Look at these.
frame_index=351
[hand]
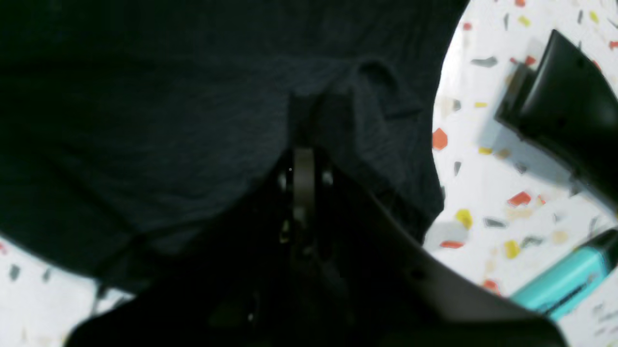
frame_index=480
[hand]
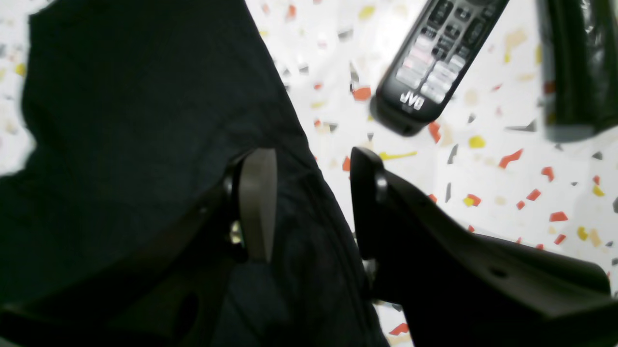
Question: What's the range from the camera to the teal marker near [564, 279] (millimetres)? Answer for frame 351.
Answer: ~166 mm

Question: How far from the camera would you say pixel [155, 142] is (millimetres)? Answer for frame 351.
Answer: ~134 mm

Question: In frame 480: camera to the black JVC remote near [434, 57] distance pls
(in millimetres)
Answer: ~176 mm

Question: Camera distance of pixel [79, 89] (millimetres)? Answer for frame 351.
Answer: ~129 mm

